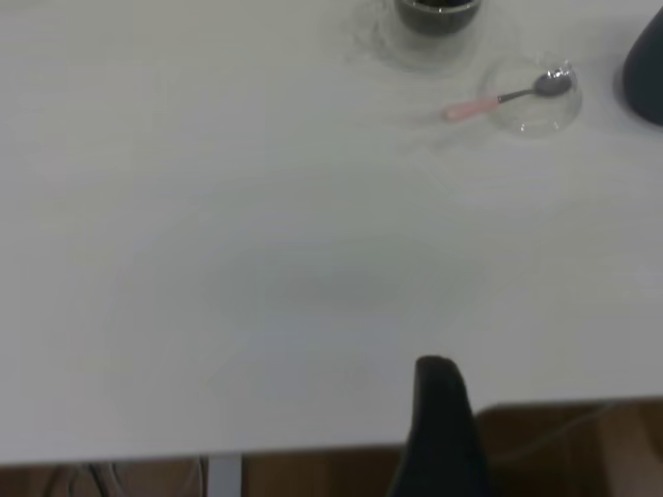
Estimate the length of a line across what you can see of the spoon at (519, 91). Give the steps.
Actual size ≈ 11.8 cm
Edge pixels: (443, 111), (571, 79)
Size in the image = √((571 - 443)² + (111 - 79)²) = 132 px
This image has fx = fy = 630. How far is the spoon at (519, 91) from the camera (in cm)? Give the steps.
Distance = focal length × actual size / size in the image = 630 × 11.8 / 132 = 56.3 cm
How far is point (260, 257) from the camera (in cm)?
51.3
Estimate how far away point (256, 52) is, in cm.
60.3
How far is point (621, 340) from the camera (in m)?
0.481
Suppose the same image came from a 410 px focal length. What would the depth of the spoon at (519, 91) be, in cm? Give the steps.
Distance = focal length × actual size / size in the image = 410 × 11.8 / 132 = 36.7 cm
